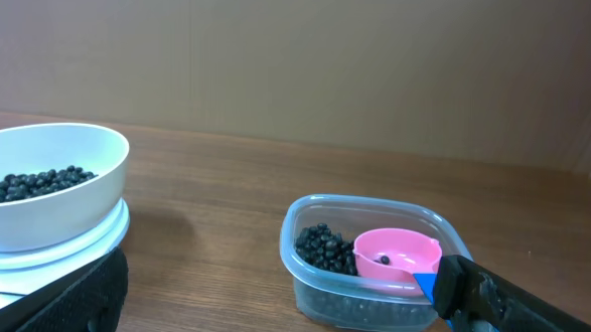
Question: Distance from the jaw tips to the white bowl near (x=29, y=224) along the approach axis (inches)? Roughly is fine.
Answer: 5 inches ahead.

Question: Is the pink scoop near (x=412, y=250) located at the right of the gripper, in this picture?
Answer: Yep

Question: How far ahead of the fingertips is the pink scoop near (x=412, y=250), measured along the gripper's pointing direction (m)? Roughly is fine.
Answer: Around 0.17 metres to go.

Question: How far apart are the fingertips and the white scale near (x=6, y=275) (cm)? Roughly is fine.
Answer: The gap is 31 centimetres.

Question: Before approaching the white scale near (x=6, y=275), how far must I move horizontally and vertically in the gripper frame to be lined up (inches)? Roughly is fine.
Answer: Move the gripper 9 inches left and 6 inches down.

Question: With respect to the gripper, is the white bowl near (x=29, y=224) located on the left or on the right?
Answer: Left, as far as I can tell.

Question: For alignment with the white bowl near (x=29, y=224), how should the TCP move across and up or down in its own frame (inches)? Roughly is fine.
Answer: In the gripper frame, pointing the fingers straight at the white bowl near (x=29, y=224) calls for a shift of 8 inches left and 4 inches down.

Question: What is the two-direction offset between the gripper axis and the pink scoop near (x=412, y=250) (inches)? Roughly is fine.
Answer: In the gripper frame, pointing the fingers straight at the pink scoop near (x=412, y=250) calls for a shift of 5 inches right and 6 inches down.

